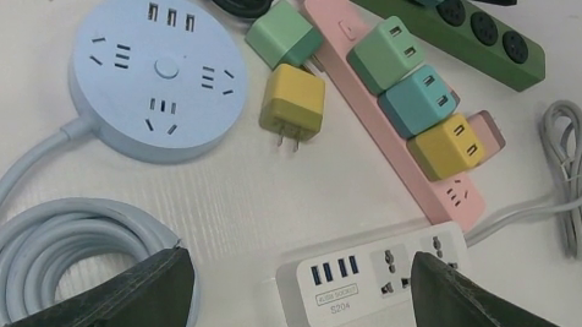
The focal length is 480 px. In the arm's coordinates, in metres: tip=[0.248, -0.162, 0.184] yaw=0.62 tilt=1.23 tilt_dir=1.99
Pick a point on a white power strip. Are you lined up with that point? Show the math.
White power strip: pixel (341, 285)
Where the gripper would land, going straight down: (173, 299)
Offset right in the picture: about 0.105 m
Offset up in the picture: about 0.012 m
Picture right, in the arm's axes = (cos(yaw), sin(yaw)) = (cos(0.62), sin(0.62)) = (0.814, 0.581)
Picture up, in the arm's axes = (-sin(yaw), cos(yaw)) = (-0.581, 0.814)
Move = offset right * picture right + offset up * picture up = 0.105 * (0.814, 0.581) + 0.012 * (-0.581, 0.814) = (0.078, 0.071) m
Target = tip + move = (0.248, -0.162) + (0.078, 0.071) = (0.326, -0.091) m
Distance to move = sqrt(0.078^2 + 0.071^2) = 0.105 m
Lined up (within 0.02 m)? 0.105 >= 0.02, so no
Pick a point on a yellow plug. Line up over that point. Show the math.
Yellow plug: pixel (445, 151)
Where the gripper would land, going straight down: (173, 299)
Offset right in the picture: about 0.177 m
Offset up in the picture: about 0.113 m
Picture right, in the arm's axes = (cos(yaw), sin(yaw)) = (cos(0.62), sin(0.62)) = (0.814, 0.581)
Picture up, in the arm's axes = (-sin(yaw), cos(yaw)) = (-0.581, 0.814)
Move = offset right * picture right + offset up * picture up = 0.177 * (0.814, 0.581) + 0.113 * (-0.581, 0.814) = (0.078, 0.195) m
Target = tip + move = (0.248, -0.162) + (0.078, 0.195) = (0.326, 0.033) m
Distance to move = sqrt(0.078^2 + 0.195^2) = 0.210 m
Already lined up (within 0.02 m)? 0.210 >= 0.02, so no
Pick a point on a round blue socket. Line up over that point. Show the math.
Round blue socket: pixel (157, 77)
Where the gripper would land, going straight down: (173, 299)
Offset right in the picture: about -0.030 m
Offset up in the picture: about 0.131 m
Picture right, in the arm's axes = (cos(yaw), sin(yaw)) = (cos(0.62), sin(0.62)) = (0.814, 0.581)
Picture up, in the arm's axes = (-sin(yaw), cos(yaw)) = (-0.581, 0.814)
Move = offset right * picture right + offset up * picture up = -0.030 * (0.814, 0.581) + 0.131 * (-0.581, 0.814) = (-0.101, 0.089) m
Target = tip + move = (0.248, -0.162) + (-0.101, 0.089) = (0.147, -0.073) m
Distance to move = sqrt((-0.101)^2 + 0.089^2) = 0.135 m
Already lined up (within 0.02 m)? 0.135 >= 0.02, so no
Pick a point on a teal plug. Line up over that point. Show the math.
Teal plug: pixel (388, 53)
Where the gripper would land, going straight down: (173, 299)
Offset right in the picture: about 0.119 m
Offset up in the picture: about 0.174 m
Picture right, in the arm's axes = (cos(yaw), sin(yaw)) = (cos(0.62), sin(0.62)) = (0.814, 0.581)
Picture up, in the arm's axes = (-sin(yaw), cos(yaw)) = (-0.581, 0.814)
Move = offset right * picture right + offset up * picture up = 0.119 * (0.814, 0.581) + 0.174 * (-0.581, 0.814) = (-0.004, 0.211) m
Target = tip + move = (0.248, -0.162) + (-0.004, 0.211) = (0.244, 0.049) m
Distance to move = sqrt((-0.004)^2 + 0.211^2) = 0.211 m
Already lined up (within 0.02 m)? 0.211 >= 0.02, so no
